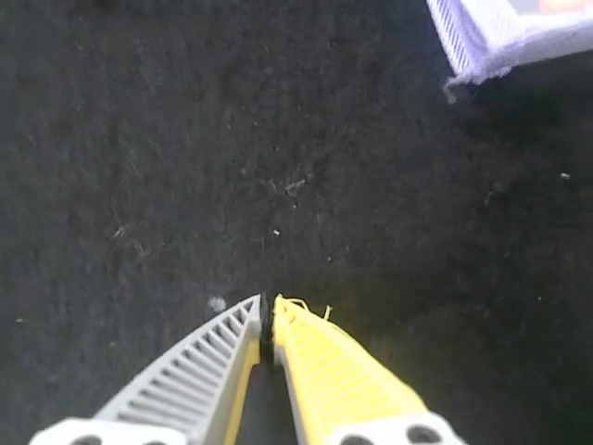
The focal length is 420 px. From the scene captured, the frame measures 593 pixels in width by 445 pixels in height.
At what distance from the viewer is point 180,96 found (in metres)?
0.166

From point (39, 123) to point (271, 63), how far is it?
0.095m

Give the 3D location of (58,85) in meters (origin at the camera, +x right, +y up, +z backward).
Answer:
(-0.091, 0.052, -0.169)

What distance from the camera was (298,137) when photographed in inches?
6.37

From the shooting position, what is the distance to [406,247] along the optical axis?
0.155 metres

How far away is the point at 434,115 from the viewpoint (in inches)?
6.33

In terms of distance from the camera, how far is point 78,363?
0.508 ft

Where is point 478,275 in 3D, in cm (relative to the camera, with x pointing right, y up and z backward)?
(7.0, -2.1, -15.3)

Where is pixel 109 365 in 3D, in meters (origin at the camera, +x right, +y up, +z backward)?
(-0.064, -0.054, -0.154)

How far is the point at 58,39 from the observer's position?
0.172m

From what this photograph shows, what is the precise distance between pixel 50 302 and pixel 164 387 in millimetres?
93

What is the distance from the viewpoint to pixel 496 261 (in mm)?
154

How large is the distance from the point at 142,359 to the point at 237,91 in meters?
0.107

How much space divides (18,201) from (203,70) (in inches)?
3.45

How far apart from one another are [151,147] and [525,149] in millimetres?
142

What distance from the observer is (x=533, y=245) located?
0.505 ft

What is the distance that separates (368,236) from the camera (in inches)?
6.15
